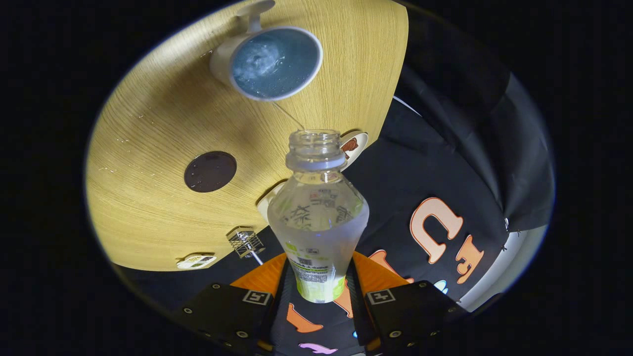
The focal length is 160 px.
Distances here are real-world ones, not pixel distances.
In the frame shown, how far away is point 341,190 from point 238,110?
201 mm

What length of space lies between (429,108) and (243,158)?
0.787 m

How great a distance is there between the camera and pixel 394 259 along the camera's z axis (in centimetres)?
52.8

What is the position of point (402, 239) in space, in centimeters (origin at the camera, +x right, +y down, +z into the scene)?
(32.6, 25.3, 55.9)

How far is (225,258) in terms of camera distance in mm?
567

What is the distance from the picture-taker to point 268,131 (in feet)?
0.844

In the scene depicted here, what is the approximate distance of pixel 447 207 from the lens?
590 millimetres

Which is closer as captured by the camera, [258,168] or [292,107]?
[292,107]

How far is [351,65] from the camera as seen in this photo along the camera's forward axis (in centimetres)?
21.0

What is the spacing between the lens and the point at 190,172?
212 mm

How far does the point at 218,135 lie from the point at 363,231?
576 millimetres

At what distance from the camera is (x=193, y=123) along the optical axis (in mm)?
151

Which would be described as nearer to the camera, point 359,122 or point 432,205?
point 359,122

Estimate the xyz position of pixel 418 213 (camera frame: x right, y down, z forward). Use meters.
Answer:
(0.415, 0.142, 0.596)

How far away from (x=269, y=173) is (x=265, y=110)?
0.628ft

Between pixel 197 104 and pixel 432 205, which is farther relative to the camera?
pixel 432 205

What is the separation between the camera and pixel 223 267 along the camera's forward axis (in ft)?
1.794

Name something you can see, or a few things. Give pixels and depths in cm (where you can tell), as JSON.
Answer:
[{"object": "white cup", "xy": [269, 59]}, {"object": "clear plastic bottle", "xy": [317, 212]}, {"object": "light wood-grain tabletop", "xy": [149, 207]}, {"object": "small white tag", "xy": [197, 260]}, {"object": "dark round coaster", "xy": [210, 171], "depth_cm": 24.4}]
